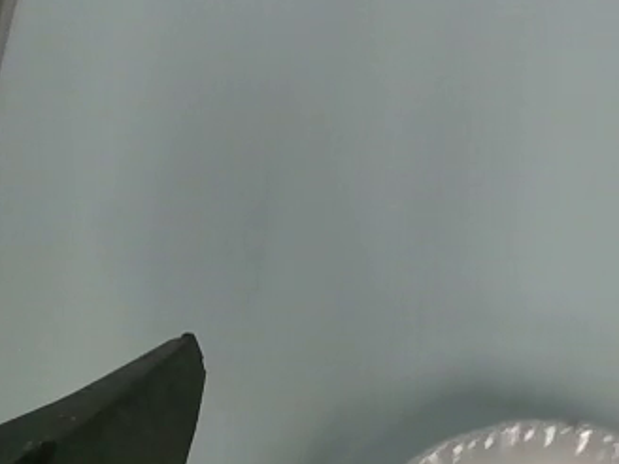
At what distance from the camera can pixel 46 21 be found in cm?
38.1

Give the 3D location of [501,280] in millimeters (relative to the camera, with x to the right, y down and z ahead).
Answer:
(90, 22, 340)

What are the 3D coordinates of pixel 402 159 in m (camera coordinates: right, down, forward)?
(0.045, -0.036, 0.355)

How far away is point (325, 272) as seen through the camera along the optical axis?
1.142 ft

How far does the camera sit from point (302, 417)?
1.105 ft

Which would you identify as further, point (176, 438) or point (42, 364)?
point (42, 364)

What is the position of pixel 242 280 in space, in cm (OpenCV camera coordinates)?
(-3.1, 2.2, 35.0)

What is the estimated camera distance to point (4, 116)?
37.3 centimetres

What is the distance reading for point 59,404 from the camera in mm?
111

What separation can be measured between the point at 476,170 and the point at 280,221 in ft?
0.320

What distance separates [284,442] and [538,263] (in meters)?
0.145

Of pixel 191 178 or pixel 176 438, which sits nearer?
pixel 176 438

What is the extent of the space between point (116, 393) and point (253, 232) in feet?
0.790

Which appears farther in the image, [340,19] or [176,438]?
[340,19]

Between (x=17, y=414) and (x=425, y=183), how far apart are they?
0.698ft

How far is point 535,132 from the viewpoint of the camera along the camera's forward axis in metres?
0.353

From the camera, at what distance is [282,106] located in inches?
14.34

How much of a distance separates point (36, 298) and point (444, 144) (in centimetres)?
20.3

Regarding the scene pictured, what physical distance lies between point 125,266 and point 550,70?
227 millimetres

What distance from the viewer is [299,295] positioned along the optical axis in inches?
13.67

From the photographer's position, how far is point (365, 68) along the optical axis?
0.365 metres
